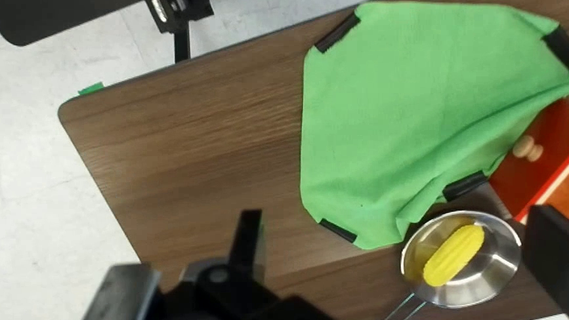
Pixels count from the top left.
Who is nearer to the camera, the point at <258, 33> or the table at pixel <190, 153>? the table at pixel <190, 153>
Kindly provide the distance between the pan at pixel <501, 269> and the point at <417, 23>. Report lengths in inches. about 12.3 in
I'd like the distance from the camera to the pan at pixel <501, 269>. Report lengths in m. about 0.566 m
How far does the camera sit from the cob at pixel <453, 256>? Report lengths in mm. about 547 mm
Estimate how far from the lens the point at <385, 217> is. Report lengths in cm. about 54.2 cm
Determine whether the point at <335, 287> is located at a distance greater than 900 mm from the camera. no
